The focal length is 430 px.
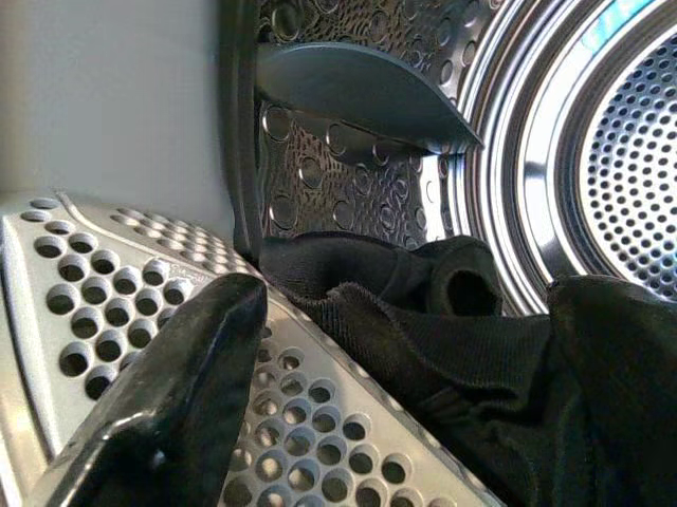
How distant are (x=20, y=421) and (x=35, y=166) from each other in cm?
8.0

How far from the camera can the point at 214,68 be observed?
0.645 feet

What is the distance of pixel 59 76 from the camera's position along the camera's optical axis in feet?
0.442

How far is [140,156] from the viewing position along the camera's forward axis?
0.164 meters

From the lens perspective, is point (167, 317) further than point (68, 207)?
No

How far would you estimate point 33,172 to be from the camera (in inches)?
4.90

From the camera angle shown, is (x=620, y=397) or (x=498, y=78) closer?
(x=620, y=397)

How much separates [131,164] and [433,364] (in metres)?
0.132

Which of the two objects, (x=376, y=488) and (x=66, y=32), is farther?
(x=66, y=32)

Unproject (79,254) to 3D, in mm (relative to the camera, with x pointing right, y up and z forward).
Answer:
(-65, -1, 105)

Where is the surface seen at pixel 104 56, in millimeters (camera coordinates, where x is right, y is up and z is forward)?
(-83, 68, 148)

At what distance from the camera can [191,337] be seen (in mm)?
68

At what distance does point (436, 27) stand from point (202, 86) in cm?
32.1

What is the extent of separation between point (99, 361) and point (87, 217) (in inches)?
2.15

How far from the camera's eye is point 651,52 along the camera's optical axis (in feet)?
1.396

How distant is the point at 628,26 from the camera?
1.372ft

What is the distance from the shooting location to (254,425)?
0.292ft
